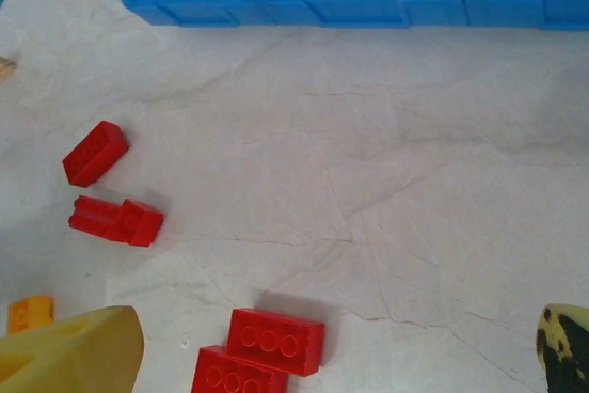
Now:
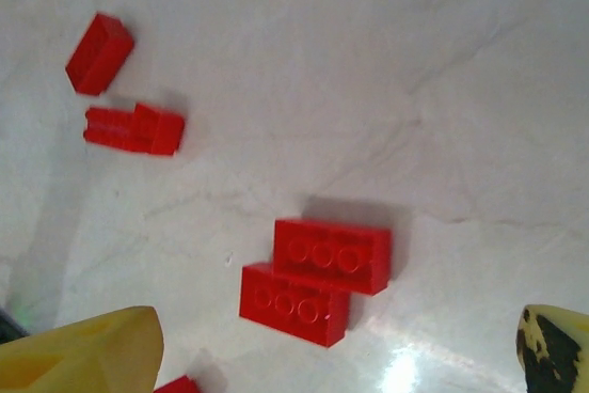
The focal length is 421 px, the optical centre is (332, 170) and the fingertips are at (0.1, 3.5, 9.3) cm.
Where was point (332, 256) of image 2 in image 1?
[276, 343]
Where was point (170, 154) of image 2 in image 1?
[147, 245]
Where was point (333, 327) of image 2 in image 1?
out of view
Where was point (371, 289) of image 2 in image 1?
[305, 372]
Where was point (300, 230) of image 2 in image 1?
[252, 319]
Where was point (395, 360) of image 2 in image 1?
out of view
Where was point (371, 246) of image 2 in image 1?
[308, 336]
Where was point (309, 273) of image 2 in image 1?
[256, 357]
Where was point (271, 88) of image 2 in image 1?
[241, 200]
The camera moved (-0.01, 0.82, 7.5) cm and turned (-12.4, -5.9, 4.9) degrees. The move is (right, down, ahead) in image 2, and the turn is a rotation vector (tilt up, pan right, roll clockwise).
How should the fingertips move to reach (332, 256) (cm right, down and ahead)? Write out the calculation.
In image 1: (276, 343)
Lens distortion: small, but the shift is too small to rely on once the turn is undone
Estimated depth ≈ 22.0 cm
Right of the camera = (x - centre x) * depth / focal length = (332 - 332) * 22.0 / 421 = 0.0 cm
Down from the camera = (y - centre y) * depth / focal length = (256 - 170) * 22.0 / 421 = 4.5 cm
Offset = (right, down, depth) - fingertips = (0.0, 4.5, 22.0) - (0.1, 3.5, 9.3) = (-0.1, 1.0, 12.7) cm
Is that point where the fingertips would close? no
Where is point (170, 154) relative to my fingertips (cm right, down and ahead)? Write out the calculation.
In image 1: (147, 245)
Lens distortion: small
Corrected for the turn = (147, 245) rotated by (12.4, 5.9, -4.9) degrees = (202, 165)
Parallax in x = 202 - 170 = 32 px
Pixels from centre = 202 - 332 = -130 px
Depth = (focal length * move right - pixels from centre * move ahead) / parallax = (421 * (-0.01) - (-130) * 7.5) / 32 = (-4.21 - (-975)) / 32 = 970.79 / 32 = 30.3 cm
Right of the camera = (x - centre x) * depth / focal length = (170 - 332) * 30.3 / 421 = -11.7 cm
Down from the camera = (y - centre y) * depth / focal length = (154 - 170) * 30.3 / 421 = -1.2 cm
Offset = (right, down, depth) - fingertips = (-11.7, -1.2, 30.3) - (0.1, 3.5, 9.3) = (-11.8, -4.7, 21.0) cm
Is that point where the fingertips would close? no
